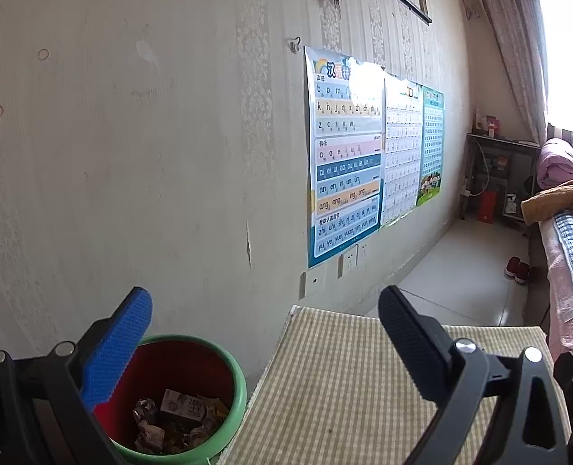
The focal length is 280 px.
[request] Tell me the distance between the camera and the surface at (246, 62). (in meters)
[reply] 0.475
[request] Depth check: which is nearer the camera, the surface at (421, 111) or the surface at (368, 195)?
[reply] surface at (368, 195)
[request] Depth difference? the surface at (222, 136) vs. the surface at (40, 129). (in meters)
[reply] 0.222
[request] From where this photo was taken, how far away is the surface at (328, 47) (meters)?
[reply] 0.604
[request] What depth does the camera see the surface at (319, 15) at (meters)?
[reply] 0.552
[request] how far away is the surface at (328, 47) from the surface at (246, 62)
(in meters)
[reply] 0.270
